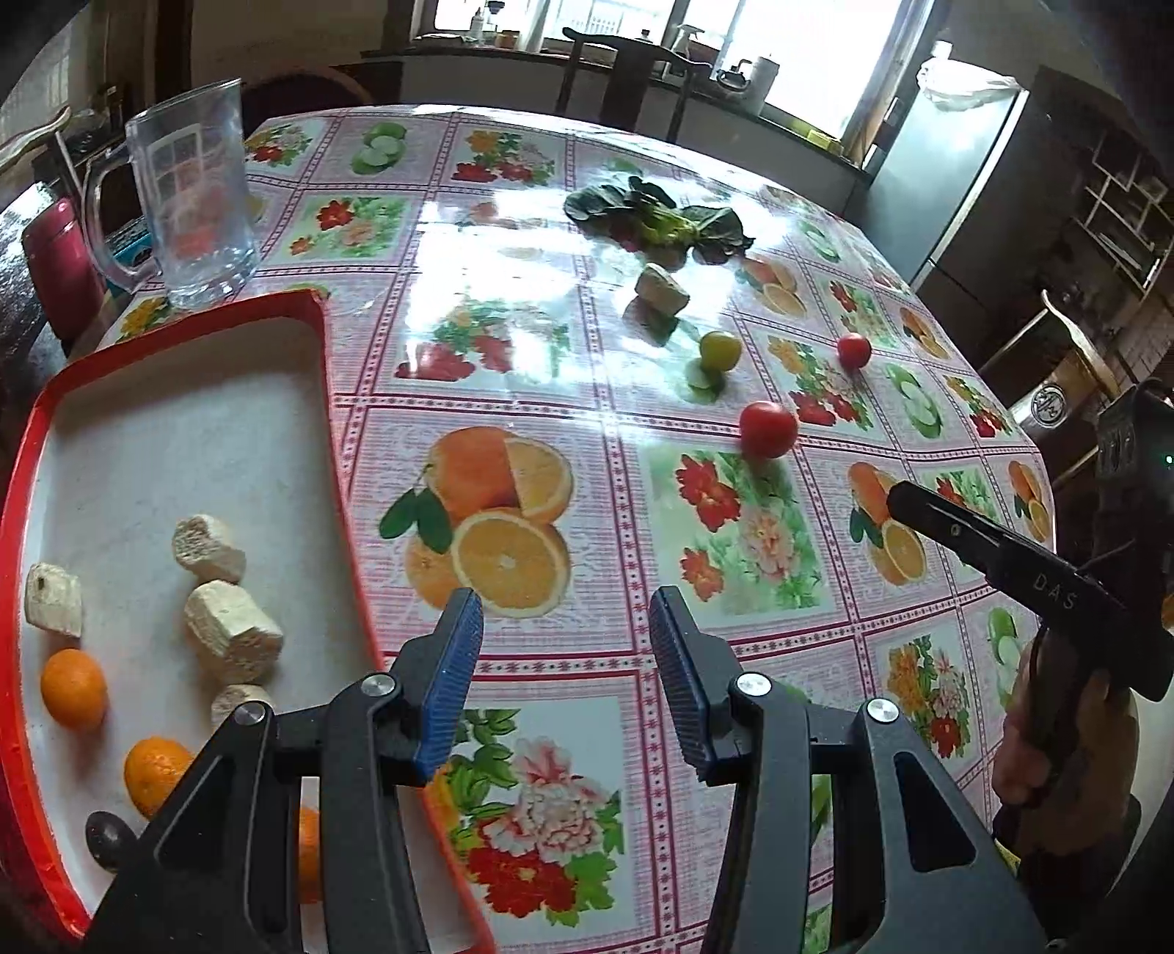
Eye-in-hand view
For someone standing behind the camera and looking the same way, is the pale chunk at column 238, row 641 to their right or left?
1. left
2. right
1
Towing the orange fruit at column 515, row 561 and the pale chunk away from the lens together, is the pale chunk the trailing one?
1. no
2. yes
2
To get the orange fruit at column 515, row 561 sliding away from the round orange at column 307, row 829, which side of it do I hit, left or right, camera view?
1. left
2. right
1
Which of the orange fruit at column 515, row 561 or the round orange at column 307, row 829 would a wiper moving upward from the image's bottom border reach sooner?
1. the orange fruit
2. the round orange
2
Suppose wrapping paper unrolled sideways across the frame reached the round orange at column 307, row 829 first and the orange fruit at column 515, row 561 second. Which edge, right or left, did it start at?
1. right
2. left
2
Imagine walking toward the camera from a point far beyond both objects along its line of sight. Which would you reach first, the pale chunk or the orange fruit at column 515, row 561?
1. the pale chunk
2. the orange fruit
2
